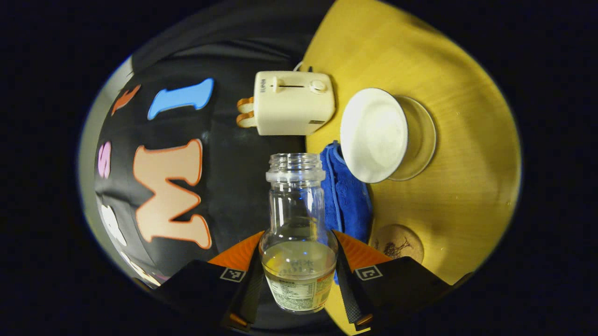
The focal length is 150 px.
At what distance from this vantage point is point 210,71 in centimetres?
35.3

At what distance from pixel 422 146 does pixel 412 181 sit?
0.144ft

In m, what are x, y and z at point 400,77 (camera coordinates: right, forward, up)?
(0.119, 0.108, 0.123)

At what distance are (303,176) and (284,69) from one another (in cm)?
58.7

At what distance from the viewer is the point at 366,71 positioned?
154mm

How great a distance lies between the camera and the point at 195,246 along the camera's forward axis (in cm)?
34.8

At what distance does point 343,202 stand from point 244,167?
0.315 meters

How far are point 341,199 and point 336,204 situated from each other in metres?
0.011

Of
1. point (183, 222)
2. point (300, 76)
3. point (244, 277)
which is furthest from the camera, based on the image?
point (183, 222)

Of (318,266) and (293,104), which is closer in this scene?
(318,266)

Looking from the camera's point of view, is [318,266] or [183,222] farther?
[183,222]

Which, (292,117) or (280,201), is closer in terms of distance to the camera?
(280,201)

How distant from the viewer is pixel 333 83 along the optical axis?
0.812 ft

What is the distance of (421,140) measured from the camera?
0.359ft

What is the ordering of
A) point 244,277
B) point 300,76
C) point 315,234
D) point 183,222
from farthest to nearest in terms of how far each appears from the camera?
point 183,222, point 300,76, point 315,234, point 244,277

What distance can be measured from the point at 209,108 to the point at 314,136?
37.0cm

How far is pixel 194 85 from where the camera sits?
1.149ft

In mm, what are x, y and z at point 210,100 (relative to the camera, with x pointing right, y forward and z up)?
(-300, 392, 274)

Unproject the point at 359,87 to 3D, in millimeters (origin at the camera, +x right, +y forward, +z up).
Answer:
(92, 180, 143)

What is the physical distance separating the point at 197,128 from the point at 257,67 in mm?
335

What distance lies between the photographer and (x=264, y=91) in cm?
23.5

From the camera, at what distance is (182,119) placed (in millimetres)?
373

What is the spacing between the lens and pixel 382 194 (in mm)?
171
